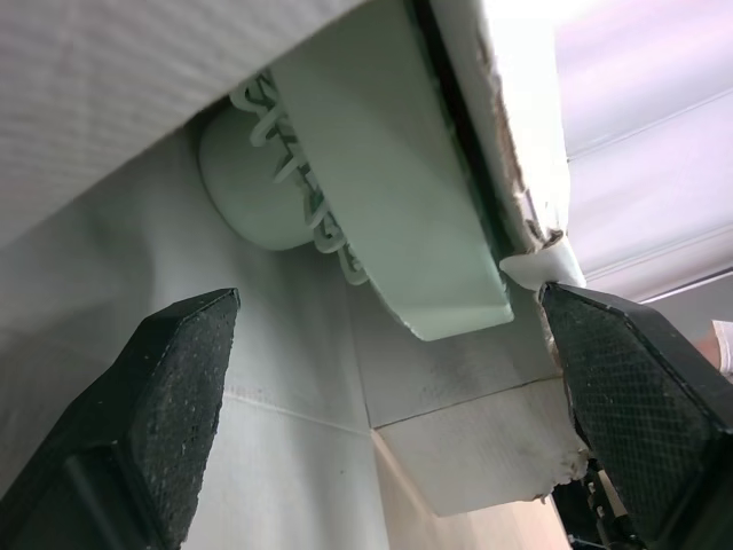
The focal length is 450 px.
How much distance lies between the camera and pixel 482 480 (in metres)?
0.215

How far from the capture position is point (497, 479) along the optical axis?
21.4 centimetres

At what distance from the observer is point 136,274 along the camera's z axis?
0.326 feet

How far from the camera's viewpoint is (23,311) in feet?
0.250

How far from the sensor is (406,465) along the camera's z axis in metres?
0.207

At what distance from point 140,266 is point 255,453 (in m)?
0.056

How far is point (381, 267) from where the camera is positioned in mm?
88

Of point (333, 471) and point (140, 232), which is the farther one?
point (333, 471)

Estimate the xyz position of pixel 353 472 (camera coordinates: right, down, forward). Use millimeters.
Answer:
(-5, 75, 166)

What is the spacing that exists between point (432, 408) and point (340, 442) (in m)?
0.044

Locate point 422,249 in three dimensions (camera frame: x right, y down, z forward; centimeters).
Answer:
(1.0, -0.4, 8.5)

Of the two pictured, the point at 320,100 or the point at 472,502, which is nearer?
the point at 320,100

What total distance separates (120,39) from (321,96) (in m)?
0.028

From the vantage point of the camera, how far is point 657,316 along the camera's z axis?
0.074 m

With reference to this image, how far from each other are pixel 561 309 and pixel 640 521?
0.038 meters

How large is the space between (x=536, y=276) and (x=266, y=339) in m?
0.082

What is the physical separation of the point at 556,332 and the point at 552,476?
0.503 ft

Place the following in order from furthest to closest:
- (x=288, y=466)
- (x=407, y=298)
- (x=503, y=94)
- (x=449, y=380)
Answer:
(x=449, y=380) > (x=288, y=466) > (x=407, y=298) > (x=503, y=94)

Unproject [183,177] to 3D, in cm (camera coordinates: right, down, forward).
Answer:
(-5.2, -2.7, 12.8)

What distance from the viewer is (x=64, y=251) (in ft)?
0.283

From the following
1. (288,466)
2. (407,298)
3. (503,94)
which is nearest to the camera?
(503,94)

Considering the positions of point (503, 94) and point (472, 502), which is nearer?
point (503, 94)

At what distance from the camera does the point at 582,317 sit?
0.083 metres
